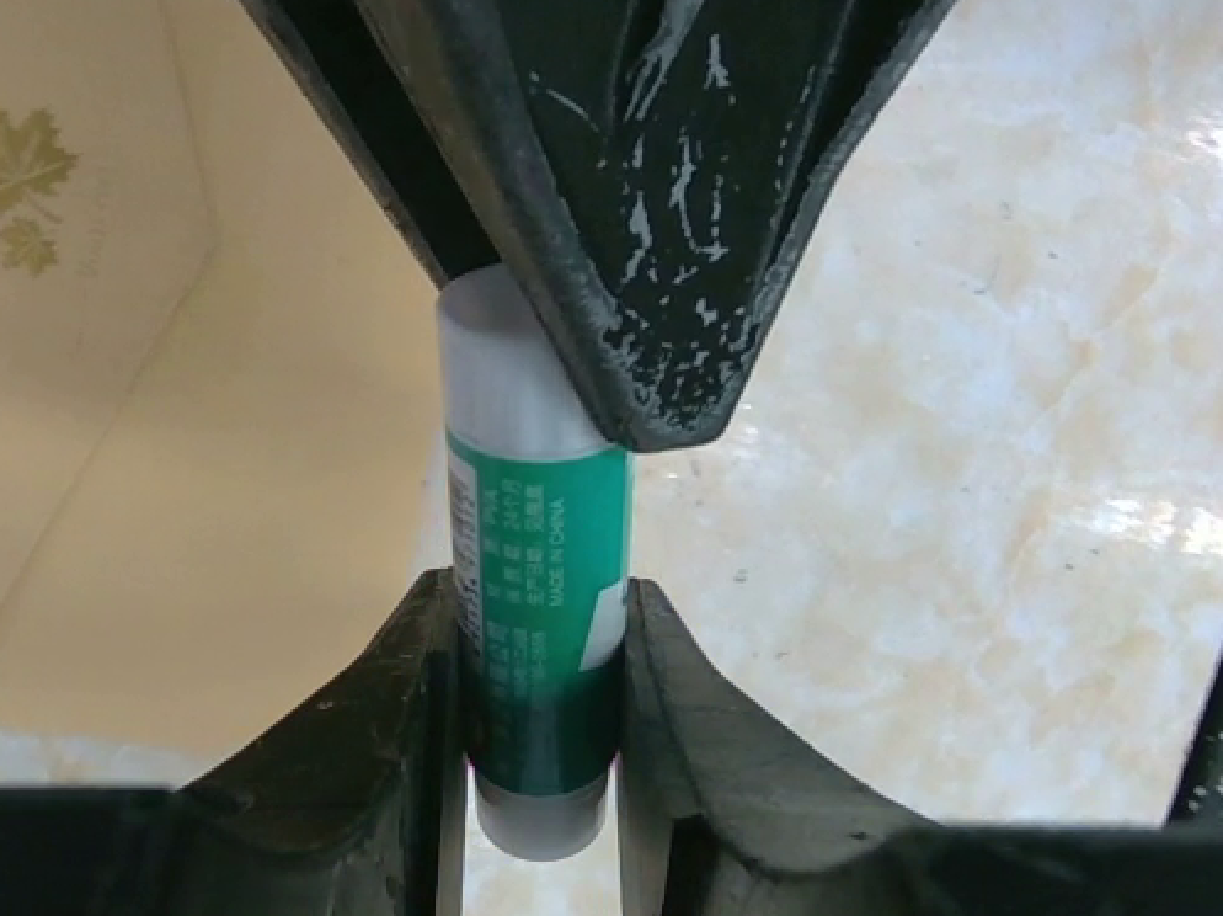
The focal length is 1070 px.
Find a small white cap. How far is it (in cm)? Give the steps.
Pixel: (542, 828)
Edges: (478, 817), (604, 817)
Size in pixels = 604 - 478 = 126 px
Actual size ≈ 1.5 cm
Distance = focal length × actual size / size in pixels = 1070 × 1.5 / 126 = 12.7 cm
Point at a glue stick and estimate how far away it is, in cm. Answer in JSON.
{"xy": [542, 481], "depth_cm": 10.0}
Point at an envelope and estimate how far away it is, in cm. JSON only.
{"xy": [158, 390], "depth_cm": 21.9}
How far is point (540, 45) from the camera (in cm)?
6.6
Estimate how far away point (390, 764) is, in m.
0.083
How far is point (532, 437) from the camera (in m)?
0.098
